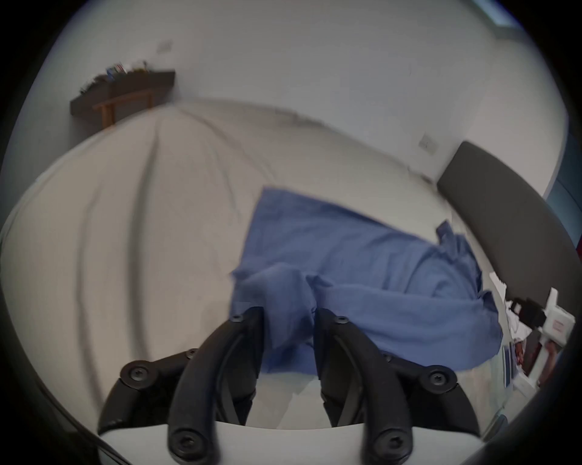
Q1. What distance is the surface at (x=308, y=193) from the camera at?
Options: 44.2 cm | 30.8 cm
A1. 30.8 cm

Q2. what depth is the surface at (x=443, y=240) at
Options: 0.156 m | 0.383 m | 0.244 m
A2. 0.383 m

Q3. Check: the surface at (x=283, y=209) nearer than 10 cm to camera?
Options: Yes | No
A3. No

